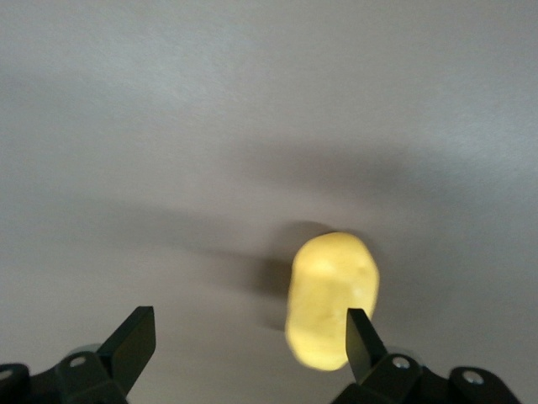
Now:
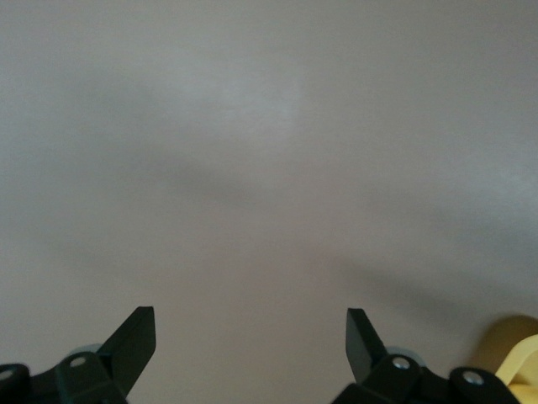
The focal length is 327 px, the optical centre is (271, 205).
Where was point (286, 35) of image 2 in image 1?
out of view
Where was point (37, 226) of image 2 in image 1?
out of view
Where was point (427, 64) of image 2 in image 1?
out of view
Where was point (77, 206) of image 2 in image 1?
[14, 246]
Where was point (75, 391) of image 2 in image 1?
on the gripper
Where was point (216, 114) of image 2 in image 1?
[289, 25]
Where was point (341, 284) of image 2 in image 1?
[526, 293]
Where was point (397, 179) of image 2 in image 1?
out of view
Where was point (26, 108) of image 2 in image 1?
out of view
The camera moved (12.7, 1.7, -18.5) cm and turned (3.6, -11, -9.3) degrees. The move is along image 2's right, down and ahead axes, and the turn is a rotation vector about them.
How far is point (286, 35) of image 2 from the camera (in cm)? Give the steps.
Same point in image 1: out of view, so can't triangulate
Depth by eye ≈ 34.5 cm
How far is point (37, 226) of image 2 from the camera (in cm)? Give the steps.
Same point in image 1: out of view, so can't triangulate
Depth by eye ≈ 47.0 cm
